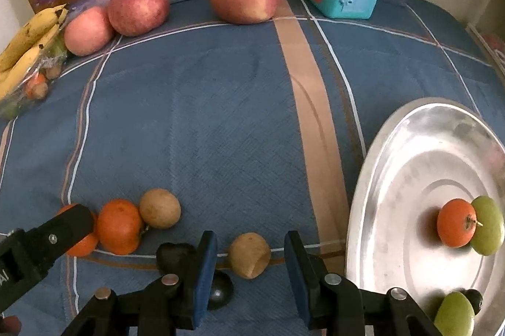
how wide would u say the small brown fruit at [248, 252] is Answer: 24 millimetres
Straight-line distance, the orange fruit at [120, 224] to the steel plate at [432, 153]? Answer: 229 millimetres
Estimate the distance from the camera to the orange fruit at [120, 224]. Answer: 112 millimetres
